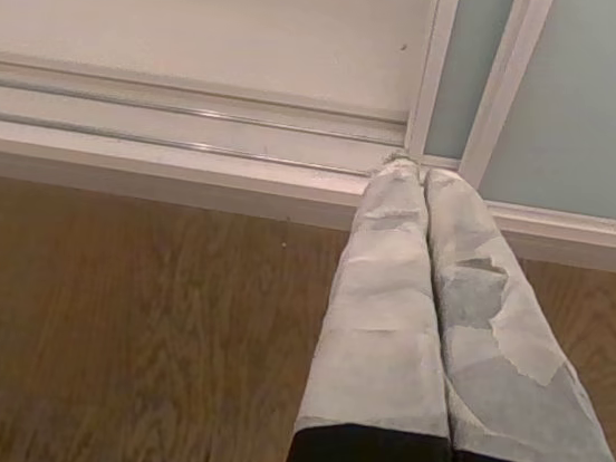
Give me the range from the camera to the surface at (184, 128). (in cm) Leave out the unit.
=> 74.6
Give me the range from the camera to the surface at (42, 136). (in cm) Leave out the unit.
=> 74.4
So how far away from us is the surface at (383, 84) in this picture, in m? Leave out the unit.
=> 0.755
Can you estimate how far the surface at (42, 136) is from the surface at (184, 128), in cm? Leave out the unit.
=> 14.2
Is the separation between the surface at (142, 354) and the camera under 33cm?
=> No.
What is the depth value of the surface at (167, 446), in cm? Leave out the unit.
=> 68.3
